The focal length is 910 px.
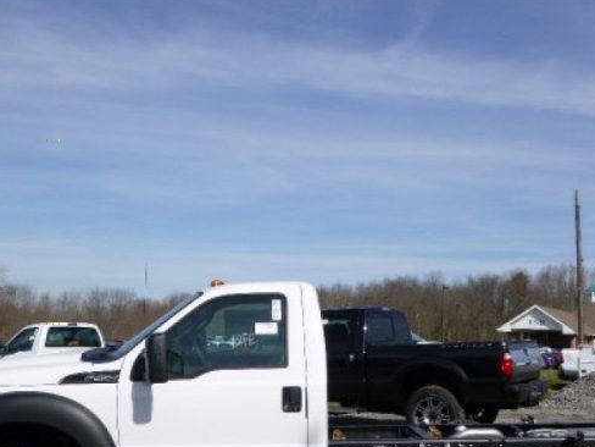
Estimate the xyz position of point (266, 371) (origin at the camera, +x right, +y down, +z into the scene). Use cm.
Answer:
(-22, 104, 632)

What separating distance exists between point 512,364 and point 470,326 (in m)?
42.3

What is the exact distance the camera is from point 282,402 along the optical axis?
623 centimetres

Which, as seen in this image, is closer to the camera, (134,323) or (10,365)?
(10,365)

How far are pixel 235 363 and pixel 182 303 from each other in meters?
0.69

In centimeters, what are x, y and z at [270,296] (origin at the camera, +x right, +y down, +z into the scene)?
(-20, 53, 660)

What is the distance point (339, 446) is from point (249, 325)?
1.13 meters

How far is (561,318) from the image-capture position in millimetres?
59964

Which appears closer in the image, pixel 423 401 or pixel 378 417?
pixel 423 401

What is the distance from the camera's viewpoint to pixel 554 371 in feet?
101

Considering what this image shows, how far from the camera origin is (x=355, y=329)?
13.3 metres

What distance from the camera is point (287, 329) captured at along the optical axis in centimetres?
647

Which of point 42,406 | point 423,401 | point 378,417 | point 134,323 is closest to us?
point 42,406

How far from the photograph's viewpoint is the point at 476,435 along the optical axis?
7096mm

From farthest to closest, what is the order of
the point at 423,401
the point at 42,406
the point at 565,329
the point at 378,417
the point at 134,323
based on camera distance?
1. the point at 565,329
2. the point at 134,323
3. the point at 378,417
4. the point at 423,401
5. the point at 42,406

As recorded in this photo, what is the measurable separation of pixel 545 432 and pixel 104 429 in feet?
12.0

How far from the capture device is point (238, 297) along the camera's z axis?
6582mm

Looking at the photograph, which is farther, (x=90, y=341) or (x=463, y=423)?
(x=90, y=341)

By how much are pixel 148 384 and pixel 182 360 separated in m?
0.29

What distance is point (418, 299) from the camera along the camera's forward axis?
59.9 m

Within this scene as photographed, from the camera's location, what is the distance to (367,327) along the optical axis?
13.3 m

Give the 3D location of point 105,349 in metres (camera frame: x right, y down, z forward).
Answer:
(-1.50, 0.99, 7.03)

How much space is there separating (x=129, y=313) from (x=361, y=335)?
28.2 metres
